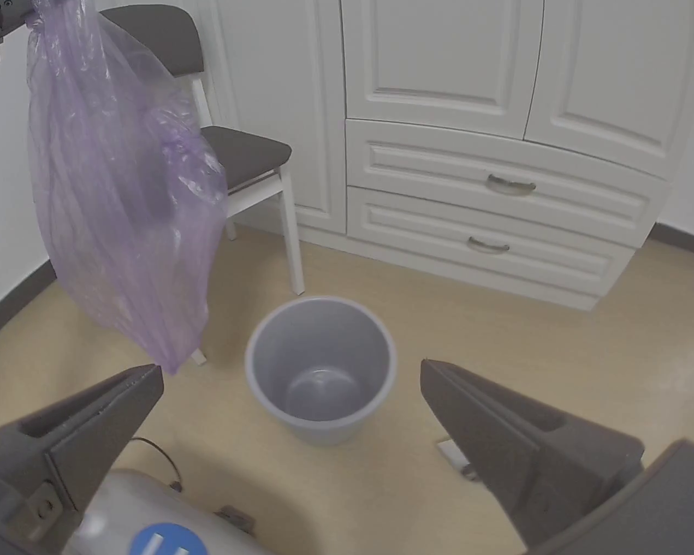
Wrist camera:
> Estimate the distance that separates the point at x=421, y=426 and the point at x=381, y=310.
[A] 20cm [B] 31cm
B
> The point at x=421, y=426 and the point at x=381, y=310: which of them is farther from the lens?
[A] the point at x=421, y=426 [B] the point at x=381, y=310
B
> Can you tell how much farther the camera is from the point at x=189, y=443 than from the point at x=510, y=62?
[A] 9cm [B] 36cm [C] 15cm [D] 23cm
A
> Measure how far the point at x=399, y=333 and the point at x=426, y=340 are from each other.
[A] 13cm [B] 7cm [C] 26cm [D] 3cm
B
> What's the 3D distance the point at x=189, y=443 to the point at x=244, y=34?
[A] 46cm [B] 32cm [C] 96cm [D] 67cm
C
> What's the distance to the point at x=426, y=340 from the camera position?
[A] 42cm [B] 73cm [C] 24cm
B
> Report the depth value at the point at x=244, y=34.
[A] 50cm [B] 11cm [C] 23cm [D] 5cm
A
